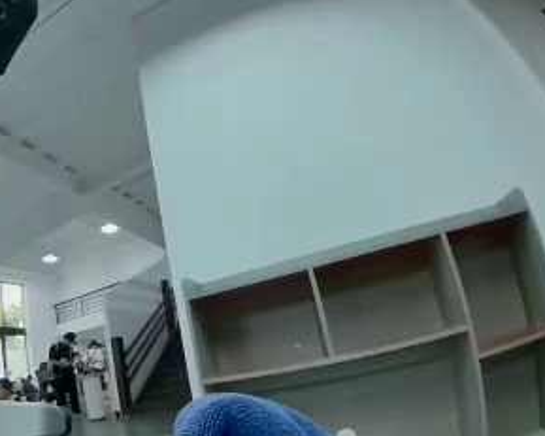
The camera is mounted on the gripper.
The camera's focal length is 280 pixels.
Euclidean distance the surface at column 144, row 189 to the surface at column 21, row 51 (feet): 5.7
distance between the surface at column 266, row 148 and the surface at column 427, row 323 (feet): 2.2
range offset the surface at column 104, row 87 behind the surface at column 266, row 148 (feet): 2.4
